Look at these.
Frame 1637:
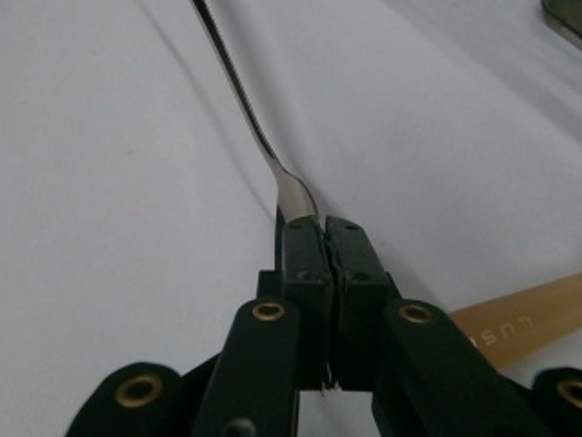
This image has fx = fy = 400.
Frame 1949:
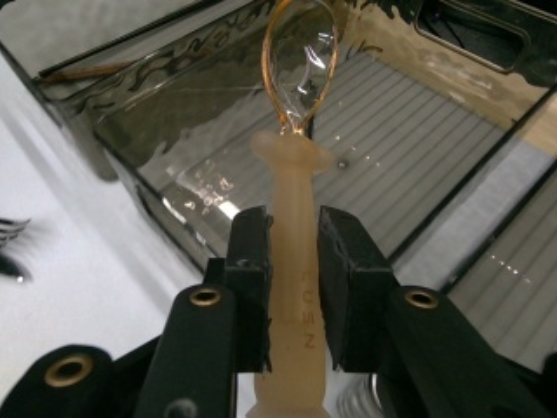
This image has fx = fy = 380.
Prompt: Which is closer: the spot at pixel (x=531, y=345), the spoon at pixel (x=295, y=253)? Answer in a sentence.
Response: Comparing the spot at pixel (x=531, y=345) with the spoon at pixel (x=295, y=253), the nearer to the camera is the spoon at pixel (x=295, y=253).

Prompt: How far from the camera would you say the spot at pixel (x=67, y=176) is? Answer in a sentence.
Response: In camera coordinates, the spot at pixel (x=67, y=176) has a depth of 26.7 centimetres.

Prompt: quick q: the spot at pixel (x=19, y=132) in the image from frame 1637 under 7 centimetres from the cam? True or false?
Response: False.

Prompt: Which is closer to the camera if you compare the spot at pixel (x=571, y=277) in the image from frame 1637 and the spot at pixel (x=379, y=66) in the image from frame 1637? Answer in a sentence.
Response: Of the spot at pixel (x=571, y=277) in the image from frame 1637 and the spot at pixel (x=379, y=66) in the image from frame 1637, the one in front from the camera's view is the spot at pixel (x=571, y=277) in the image from frame 1637.

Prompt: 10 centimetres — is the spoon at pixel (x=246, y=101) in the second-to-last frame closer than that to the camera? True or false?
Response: False.

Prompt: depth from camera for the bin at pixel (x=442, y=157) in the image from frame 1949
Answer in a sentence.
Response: Along the camera's viewing axis, the bin at pixel (x=442, y=157) in the image from frame 1949 is 27.9 centimetres out.

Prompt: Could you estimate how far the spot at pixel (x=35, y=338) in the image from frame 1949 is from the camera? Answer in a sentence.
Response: The z-distance from the camera to the spot at pixel (x=35, y=338) in the image from frame 1949 is 20.6 centimetres.

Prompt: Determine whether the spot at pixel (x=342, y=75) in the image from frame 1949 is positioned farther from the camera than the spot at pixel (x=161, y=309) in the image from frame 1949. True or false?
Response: True.

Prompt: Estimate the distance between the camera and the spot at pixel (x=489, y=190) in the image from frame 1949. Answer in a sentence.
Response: From the lens, the spot at pixel (x=489, y=190) in the image from frame 1949 is about 26.3 centimetres away.

